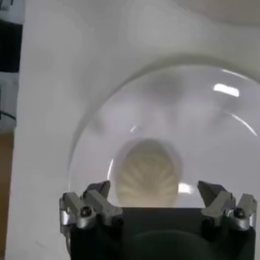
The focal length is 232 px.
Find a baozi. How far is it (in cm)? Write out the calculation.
Location: (147, 173)
Endpoints: (116, 173), (178, 173)
Span in the image = 178 - 116 = 62 px
Actual span: about 7.8 cm
Depth = focal length * actual span / span in the image = 232 * 7.8 / 62 = 29.2 cm
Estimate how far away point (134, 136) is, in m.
0.286
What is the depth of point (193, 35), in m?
0.293
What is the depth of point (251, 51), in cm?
29.5
